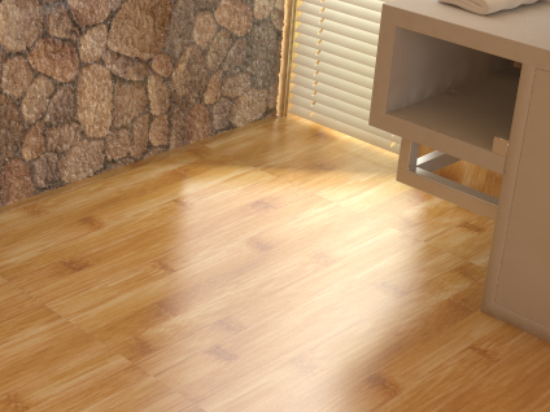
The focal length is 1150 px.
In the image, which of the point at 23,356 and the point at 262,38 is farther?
the point at 262,38

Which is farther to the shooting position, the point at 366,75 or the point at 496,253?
the point at 366,75

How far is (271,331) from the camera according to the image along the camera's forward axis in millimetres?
2268

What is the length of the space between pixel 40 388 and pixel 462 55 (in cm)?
119

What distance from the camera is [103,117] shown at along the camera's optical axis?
9.07 feet

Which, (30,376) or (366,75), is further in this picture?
(366,75)

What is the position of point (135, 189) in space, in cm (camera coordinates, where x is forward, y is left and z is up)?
(280, 34, 4)

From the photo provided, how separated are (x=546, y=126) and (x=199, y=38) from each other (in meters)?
1.05

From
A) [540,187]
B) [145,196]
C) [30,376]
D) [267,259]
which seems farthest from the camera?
[145,196]

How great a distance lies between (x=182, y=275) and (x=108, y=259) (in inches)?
6.7

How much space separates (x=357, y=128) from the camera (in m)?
3.16

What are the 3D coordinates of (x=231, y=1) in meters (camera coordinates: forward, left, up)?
(2.97, 0.11, 0.53)

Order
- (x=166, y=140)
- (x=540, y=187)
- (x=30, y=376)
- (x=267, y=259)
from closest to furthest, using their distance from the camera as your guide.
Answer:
(x=30, y=376), (x=540, y=187), (x=267, y=259), (x=166, y=140)

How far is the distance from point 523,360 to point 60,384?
2.88ft

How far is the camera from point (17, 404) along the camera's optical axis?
1980mm

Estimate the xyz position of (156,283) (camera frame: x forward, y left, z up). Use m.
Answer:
(2.40, 0.25, -0.16)

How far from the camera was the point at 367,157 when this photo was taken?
3090mm

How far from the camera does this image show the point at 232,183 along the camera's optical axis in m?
2.88

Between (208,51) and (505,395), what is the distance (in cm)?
125

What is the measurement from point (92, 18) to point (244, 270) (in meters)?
0.69

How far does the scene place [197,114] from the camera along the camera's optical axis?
3.02 metres

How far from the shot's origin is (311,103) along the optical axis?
3.24 metres

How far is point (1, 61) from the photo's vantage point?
2471mm
